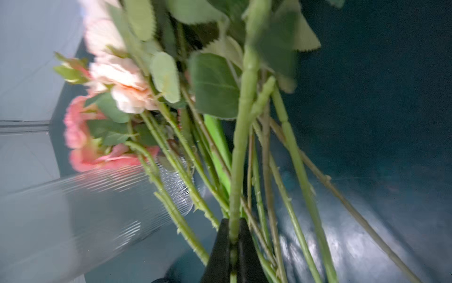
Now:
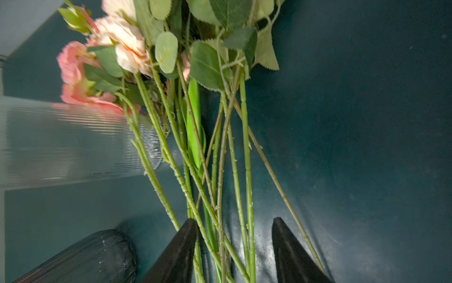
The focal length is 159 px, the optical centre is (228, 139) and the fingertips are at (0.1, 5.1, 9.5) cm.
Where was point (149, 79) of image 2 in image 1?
[159, 112]
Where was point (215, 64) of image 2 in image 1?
[228, 79]
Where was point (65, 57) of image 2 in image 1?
[70, 118]
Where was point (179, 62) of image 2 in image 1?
[183, 86]
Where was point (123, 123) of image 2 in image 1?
[141, 175]
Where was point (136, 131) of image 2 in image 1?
[158, 180]
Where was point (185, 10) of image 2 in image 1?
[170, 17]
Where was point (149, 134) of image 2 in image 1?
[173, 176]
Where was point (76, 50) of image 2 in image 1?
[79, 106]
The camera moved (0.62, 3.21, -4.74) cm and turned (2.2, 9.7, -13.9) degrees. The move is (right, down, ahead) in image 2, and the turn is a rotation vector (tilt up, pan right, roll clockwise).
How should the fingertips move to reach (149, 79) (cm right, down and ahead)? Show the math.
In image 1: (159, 112)
Lens distortion: small, but non-square pixels can throw off triangulation
Depth by eye ~ 21.7 cm
Right of the camera ~ -10.9 cm
Down from the camera ~ -7.6 cm
From the fingertips = (right, down, depth) - fingertips = (-10.9, -7.6, 21.7) - (0.1, 5.1, 9.5) = (-11.0, -12.7, 12.2) cm
Would closing now pinch that exact spot? no
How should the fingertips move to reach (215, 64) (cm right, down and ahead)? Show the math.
In image 1: (228, 79)
Lens distortion: small, but non-square pixels can throw off triangulation
Depth by eye ~ 14.2 cm
Right of the camera ~ -1.2 cm
Down from the camera ~ -6.2 cm
From the fingertips = (right, down, depth) - fingertips = (-1.2, -6.2, 14.2) - (0.1, 5.1, 9.5) = (-1.3, -11.3, 4.7) cm
Would closing now pinch that exact spot? no
